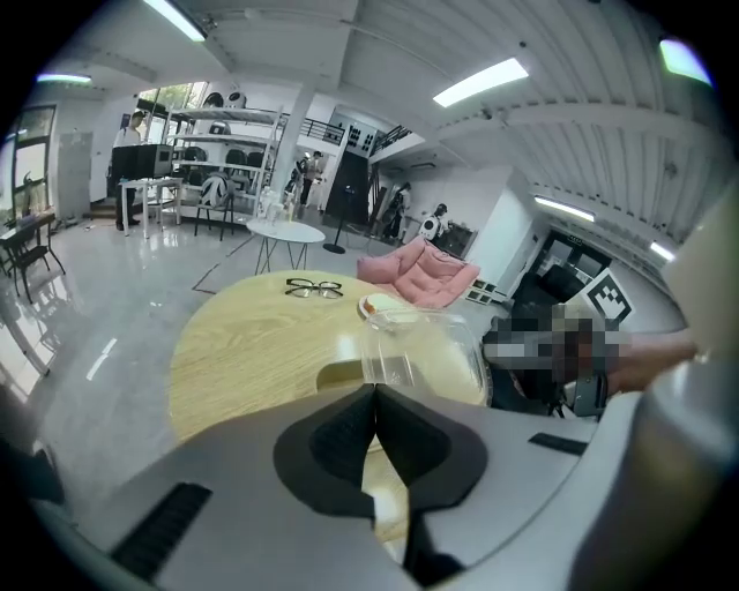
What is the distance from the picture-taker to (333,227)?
3.31 meters

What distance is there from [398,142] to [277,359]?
5.25 m

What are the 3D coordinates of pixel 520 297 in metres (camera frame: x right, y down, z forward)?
(0.956, -0.001, 0.924)

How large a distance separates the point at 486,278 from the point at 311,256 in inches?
145.69

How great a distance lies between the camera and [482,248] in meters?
3.15

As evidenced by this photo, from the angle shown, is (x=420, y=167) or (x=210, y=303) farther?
(x=420, y=167)

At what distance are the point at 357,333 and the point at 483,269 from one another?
3.99 metres

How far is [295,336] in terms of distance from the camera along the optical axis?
0.29 metres

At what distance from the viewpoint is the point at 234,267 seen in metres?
1.59

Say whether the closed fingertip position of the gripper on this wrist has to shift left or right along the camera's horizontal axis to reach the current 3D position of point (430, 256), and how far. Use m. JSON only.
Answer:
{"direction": "right", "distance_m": 0.493}

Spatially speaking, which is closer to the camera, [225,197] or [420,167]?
[225,197]

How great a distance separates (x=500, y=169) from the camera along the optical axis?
8.254 feet

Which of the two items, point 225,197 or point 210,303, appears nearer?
point 210,303

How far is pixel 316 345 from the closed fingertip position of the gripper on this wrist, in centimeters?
21.5

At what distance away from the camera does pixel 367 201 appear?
17.679 ft

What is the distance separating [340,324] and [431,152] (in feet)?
16.22

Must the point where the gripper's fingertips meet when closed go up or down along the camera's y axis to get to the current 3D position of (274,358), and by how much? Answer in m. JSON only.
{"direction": "down", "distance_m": 0.042}

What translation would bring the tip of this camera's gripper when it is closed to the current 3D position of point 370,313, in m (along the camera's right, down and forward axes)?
(-0.011, -0.014, 0.311)

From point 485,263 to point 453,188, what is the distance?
194.6 cm

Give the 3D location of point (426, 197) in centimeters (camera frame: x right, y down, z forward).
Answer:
(149.9, -271.0, 425.3)

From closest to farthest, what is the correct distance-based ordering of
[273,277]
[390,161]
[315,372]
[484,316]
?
[315,372] → [273,277] → [484,316] → [390,161]

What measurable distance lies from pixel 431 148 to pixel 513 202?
2069 mm

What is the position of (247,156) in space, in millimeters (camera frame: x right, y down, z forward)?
(-1891, -2162, 1893)

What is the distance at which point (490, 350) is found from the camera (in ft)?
0.58

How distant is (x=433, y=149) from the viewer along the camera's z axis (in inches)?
125.68

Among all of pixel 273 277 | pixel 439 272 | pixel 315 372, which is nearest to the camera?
pixel 315 372

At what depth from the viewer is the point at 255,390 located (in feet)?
0.62
